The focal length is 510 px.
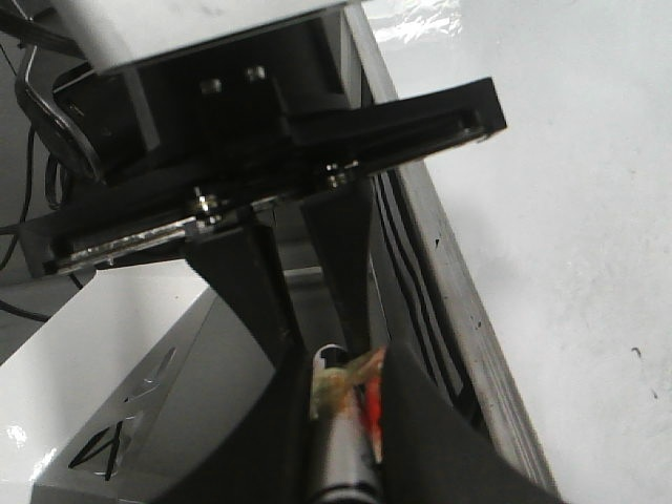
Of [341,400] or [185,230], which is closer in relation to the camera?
[341,400]

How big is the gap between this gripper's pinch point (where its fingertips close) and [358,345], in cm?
4.3

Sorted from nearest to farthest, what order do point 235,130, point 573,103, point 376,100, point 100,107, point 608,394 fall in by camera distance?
point 235,130, point 608,394, point 573,103, point 100,107, point 376,100

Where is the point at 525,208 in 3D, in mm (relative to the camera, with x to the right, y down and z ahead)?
(100, -18, 279)

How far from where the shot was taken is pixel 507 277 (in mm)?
272

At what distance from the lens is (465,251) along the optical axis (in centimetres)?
29.9

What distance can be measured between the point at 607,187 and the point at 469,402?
129 mm

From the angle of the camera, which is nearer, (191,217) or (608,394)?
(191,217)

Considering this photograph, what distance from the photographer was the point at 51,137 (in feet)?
1.095

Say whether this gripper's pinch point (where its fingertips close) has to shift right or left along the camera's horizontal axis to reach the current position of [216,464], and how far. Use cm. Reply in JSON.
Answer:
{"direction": "left", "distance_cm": 1.7}

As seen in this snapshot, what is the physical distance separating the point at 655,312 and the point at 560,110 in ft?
0.407

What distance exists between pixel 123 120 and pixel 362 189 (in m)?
0.234

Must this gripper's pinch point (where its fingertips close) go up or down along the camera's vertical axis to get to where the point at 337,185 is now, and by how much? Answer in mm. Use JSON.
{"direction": "up", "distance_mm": 49}

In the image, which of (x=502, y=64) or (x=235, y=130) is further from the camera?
(x=502, y=64)

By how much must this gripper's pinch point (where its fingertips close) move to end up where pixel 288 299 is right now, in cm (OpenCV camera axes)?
(-1.7, -1.3, 4.4)

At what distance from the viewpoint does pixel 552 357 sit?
0.238 m

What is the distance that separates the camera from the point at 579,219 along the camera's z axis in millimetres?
253

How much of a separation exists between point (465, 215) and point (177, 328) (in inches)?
9.82

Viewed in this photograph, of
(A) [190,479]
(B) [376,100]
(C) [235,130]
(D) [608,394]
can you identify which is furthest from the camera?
(B) [376,100]

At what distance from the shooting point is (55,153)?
349 mm

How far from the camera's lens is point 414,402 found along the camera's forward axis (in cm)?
8.4

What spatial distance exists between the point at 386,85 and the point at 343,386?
0.356 metres

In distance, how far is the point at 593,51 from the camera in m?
0.281

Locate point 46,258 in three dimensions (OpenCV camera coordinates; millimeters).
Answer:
(-88, 5, 155)

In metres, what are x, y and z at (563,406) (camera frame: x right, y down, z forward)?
(0.098, 0.073, 0.227)

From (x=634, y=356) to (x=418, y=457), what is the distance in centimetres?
18.2

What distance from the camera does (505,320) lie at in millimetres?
263
